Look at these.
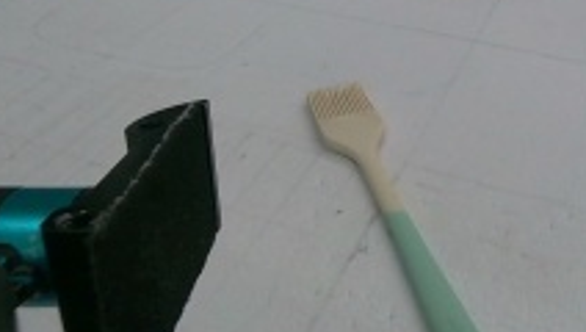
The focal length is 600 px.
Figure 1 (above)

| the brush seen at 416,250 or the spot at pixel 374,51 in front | The brush seen at 416,250. |
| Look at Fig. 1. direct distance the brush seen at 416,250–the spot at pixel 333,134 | 0.081 metres. |
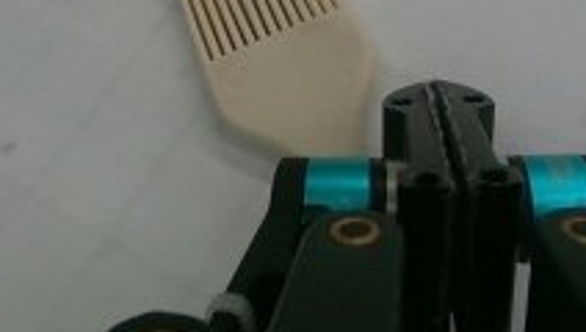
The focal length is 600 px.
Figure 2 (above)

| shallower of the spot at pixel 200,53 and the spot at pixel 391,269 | The spot at pixel 391,269. |
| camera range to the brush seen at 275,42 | 0.124 metres. |
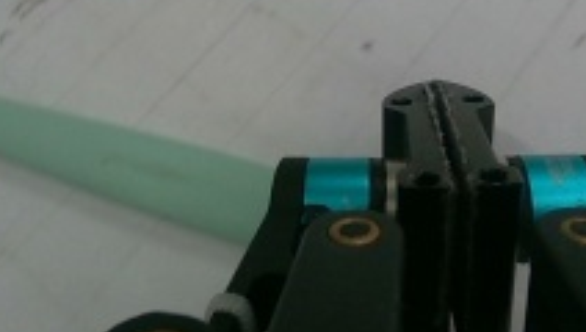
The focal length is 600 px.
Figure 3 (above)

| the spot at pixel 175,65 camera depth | 0.132 metres. |
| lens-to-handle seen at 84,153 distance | 0.129 metres. |
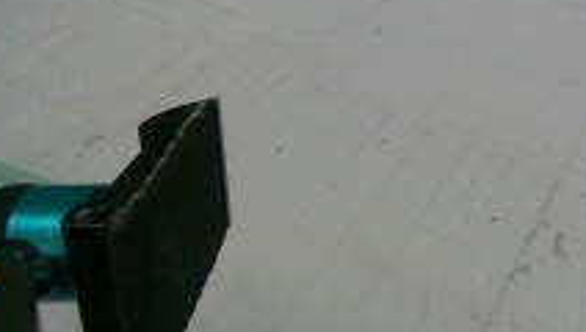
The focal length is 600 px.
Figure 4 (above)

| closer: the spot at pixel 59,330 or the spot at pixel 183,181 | The spot at pixel 183,181. |
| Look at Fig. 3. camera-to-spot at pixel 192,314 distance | 0.111 metres. |
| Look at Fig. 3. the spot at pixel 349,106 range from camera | 0.120 metres. |
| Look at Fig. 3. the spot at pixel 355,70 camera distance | 0.123 metres. |
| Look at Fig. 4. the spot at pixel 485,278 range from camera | 0.205 metres. |
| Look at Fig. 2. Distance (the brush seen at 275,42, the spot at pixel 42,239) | 0.057 metres. |
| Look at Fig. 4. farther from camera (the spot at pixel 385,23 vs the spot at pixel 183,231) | The spot at pixel 385,23. |
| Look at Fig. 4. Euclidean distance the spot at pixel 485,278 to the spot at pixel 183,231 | 0.146 metres. |
